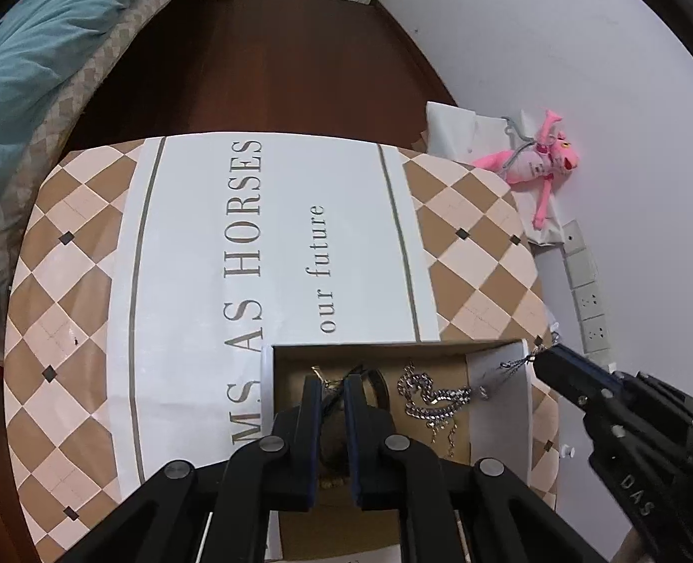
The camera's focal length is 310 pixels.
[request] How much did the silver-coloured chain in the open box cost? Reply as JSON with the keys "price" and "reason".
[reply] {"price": null, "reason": "The photo doesn't show what the chain cost."}
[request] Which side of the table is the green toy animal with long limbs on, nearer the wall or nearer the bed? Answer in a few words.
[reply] Nearer the wall, but it's pink, not green.
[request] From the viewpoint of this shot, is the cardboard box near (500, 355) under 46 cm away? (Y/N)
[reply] Y
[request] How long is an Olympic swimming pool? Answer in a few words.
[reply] 50 metres
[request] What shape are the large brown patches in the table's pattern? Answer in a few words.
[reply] Diamonds
